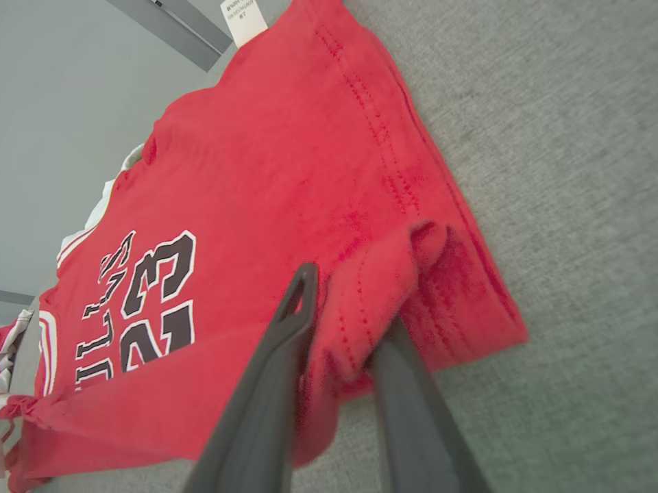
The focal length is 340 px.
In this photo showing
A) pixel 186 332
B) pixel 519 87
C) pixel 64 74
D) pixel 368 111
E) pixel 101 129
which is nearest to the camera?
pixel 519 87

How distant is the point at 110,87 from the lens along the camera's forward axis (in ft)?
1.895

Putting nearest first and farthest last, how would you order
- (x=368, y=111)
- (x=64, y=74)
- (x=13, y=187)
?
(x=368, y=111), (x=64, y=74), (x=13, y=187)

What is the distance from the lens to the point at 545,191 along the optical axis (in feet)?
0.321

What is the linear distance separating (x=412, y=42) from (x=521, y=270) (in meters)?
0.111

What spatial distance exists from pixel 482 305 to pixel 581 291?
0.078ft

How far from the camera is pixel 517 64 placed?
11.4 cm

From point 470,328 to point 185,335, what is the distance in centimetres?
13.9

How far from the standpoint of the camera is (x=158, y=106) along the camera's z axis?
62.2cm

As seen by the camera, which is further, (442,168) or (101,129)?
(101,129)

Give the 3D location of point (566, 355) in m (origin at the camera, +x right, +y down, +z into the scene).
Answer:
(0.060, 0.028, 0.085)

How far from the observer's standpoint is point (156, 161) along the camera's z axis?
0.869 ft

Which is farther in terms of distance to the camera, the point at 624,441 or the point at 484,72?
the point at 484,72

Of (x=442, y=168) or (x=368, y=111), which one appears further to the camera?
(x=368, y=111)

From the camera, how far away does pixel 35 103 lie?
0.567 m

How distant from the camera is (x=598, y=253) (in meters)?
0.087

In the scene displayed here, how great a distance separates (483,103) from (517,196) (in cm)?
3.8

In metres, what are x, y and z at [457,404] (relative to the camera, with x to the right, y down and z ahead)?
(0.037, 0.045, 0.097)

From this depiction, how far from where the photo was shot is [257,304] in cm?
14.5

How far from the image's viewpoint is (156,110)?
62.8 cm

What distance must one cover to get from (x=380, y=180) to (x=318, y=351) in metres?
0.073

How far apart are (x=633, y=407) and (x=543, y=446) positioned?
0.072 ft

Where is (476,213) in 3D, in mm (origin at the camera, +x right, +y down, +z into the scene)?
(47, -10, 108)
